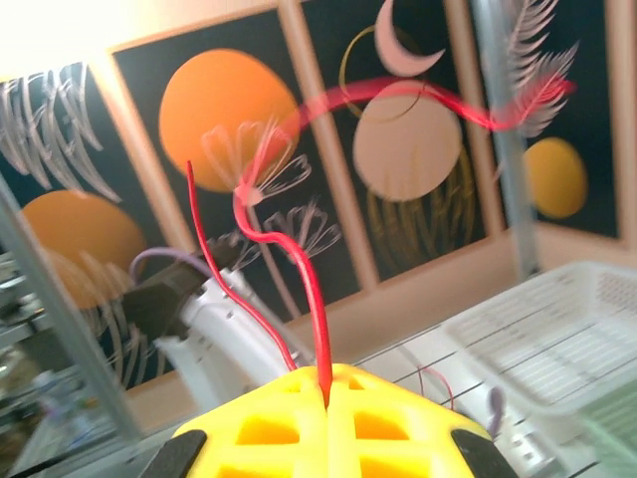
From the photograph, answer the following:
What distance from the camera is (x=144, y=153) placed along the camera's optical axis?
0.72 metres

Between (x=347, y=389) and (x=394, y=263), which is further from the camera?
(x=394, y=263)

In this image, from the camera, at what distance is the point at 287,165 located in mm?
798

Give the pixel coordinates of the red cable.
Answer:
[310,289]

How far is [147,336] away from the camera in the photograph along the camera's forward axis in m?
0.44

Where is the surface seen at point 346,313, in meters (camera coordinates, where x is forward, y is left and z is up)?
(0.912, -0.066, -0.162)

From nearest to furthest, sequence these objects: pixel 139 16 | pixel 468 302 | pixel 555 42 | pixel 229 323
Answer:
pixel 229 323 < pixel 139 16 < pixel 555 42 < pixel 468 302

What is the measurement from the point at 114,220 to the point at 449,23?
0.78m

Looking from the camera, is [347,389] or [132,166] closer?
[347,389]

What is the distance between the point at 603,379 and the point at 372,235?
0.49 metres

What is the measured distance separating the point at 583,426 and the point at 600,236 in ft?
1.53

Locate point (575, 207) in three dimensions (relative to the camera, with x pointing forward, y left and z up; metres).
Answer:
(0.826, -0.546, 0.075)

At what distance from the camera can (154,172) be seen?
733 millimetres

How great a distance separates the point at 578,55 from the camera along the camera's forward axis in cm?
69.7

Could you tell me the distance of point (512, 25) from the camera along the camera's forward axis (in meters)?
0.80

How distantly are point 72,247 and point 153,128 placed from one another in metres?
0.27

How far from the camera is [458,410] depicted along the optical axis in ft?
2.13

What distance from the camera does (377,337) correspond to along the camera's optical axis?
94.7cm
